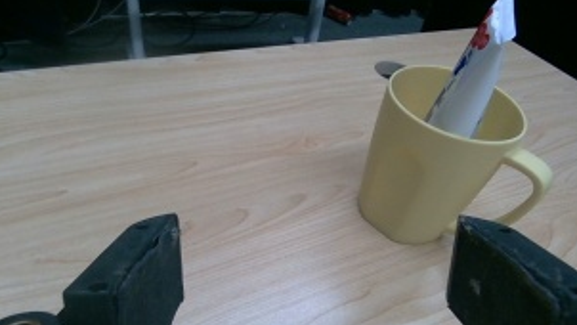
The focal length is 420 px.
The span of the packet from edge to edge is 2 centimetres.
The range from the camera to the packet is 23 centimetres.
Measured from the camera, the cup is 25 centimetres away.
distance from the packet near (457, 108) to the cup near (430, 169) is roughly 4 centimetres
